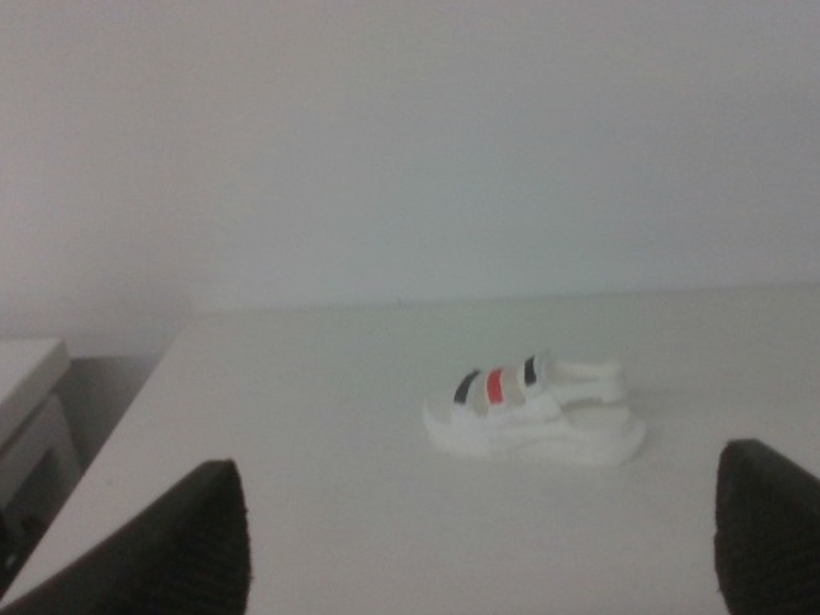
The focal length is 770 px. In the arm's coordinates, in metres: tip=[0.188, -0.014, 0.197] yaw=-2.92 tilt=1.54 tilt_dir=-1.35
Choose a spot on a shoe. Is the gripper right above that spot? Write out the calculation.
Shoe: at (532, 412)
Where the gripper would land: below the image
Error right in the image ≈ 0.033 m
Error up in the image ≈ 0.286 m
Image right, in the arm's axes = (cos(yaw), sin(yaw)) = (cos(-2.92), sin(-2.92)) = (-0.976, -0.220)
Image up, in the arm's axes = (-sin(yaw), cos(yaw)) = (0.220, -0.976)
Move = error right × image right + error up × image up = 0.033 × (-0.976, -0.220) + 0.286 × (0.220, -0.976) = (0.031, -0.286) m
New position = tip + move = (0.188, -0.014) + (0.031, -0.286) = (0.219, -0.300) m
Distance to move = √(0.031² + (-0.286)²) = 0.288 m
Lined up (within 0.02 m)? 0.288 ≥ 0.02, so no
